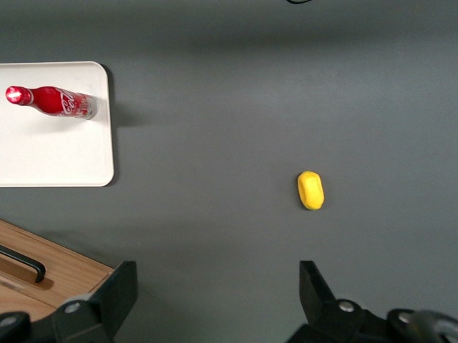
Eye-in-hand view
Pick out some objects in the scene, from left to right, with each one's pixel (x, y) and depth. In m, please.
1. white tray: [37, 149]; 0.609 m
2. red bottle: [51, 101]; 0.462 m
3. wooden drawer box: [69, 274]; 0.560 m
4. yellow object: [311, 194]; 0.550 m

